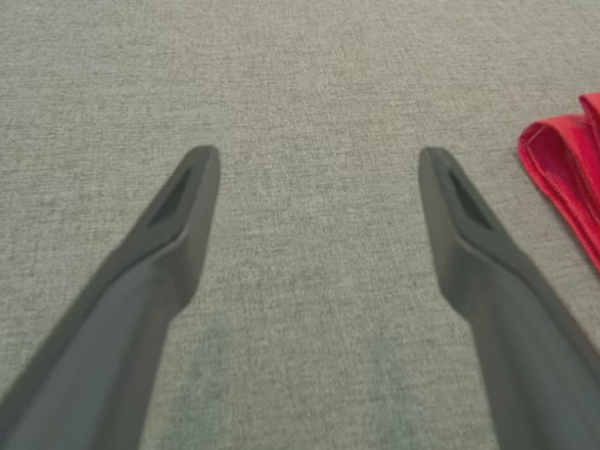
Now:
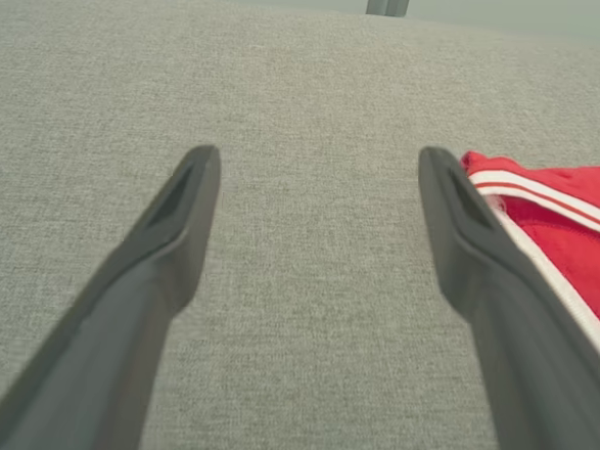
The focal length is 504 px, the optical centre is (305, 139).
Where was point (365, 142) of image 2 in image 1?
[308, 56]
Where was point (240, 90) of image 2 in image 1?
[151, 6]
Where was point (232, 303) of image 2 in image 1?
hidden
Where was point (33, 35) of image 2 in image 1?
out of view
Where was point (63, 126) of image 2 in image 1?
out of view
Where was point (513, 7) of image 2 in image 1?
out of view
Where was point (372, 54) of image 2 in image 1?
out of view
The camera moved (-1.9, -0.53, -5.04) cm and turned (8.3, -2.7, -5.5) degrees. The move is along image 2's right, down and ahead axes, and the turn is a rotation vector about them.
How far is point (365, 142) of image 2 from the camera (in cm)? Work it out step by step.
Same point in image 1: (308, 56)
Lens distortion: small
Without the rotation = (308, 56) rotated by (-8.3, 2.7, 5.5) degrees = (336, 131)
Shift in x = 336 - 365 = -29 px
Pixels from centre = 336 - 305 = 31 px
Depth = (focal length * move right - pixels from centre * move ahead) / shift = (504 * (-1.9) - 31 * (-5.04)) / (-29) = (-957.6 - (-156.24)) / (-29) = -801.36 / (-29) = 27.6 cm
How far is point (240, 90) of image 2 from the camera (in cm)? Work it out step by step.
Same point in image 1: (151, 6)
Lens distortion: small
Without the rotation = (151, 6) rotated by (-8.3, 2.7, 5.5) degrees = (190, 70)
Shift in x = 190 - 240 = -50 px
Pixels from centre = 190 - 305 = -115 px
Depth = (focal length * move right - pixels from centre * move ahead) / shift = (504 * (-1.9) - (-115) * (-5.04)) / (-50) = (-957.6 - 579.6) / (-50) = -1537.2 / (-50) = 30.7 cm
